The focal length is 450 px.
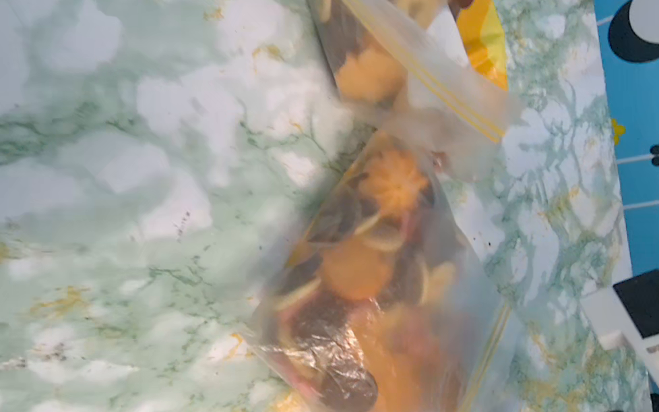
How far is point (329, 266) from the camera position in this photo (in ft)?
0.808

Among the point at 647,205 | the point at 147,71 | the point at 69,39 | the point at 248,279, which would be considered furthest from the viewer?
the point at 647,205

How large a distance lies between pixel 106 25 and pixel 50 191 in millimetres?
79

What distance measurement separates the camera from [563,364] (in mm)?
466

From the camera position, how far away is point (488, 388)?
0.380 m

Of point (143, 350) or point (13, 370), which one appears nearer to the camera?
point (13, 370)

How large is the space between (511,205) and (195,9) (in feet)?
1.041

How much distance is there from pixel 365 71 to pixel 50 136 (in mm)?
169

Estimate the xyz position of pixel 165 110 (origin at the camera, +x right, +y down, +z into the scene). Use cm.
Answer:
(-8.3, -4.5, 21.9)

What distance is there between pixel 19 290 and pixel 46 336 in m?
0.021

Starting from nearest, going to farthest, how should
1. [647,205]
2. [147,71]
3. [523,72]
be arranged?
[147,71] < [523,72] < [647,205]

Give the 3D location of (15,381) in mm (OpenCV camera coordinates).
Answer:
(-126, 66, 165)

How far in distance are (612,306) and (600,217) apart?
0.982ft

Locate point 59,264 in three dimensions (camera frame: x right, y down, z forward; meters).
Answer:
(-0.116, 0.023, 0.179)

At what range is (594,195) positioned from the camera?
548mm

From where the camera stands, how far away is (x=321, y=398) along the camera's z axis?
0.239 m

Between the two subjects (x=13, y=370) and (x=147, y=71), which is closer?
(x=13, y=370)

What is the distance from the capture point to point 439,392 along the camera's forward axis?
326 millimetres

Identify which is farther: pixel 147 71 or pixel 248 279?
pixel 248 279

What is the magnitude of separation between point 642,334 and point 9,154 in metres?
0.334

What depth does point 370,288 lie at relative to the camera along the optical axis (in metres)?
0.258

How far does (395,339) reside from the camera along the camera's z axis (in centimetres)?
27.3

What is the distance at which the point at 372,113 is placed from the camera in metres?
0.287
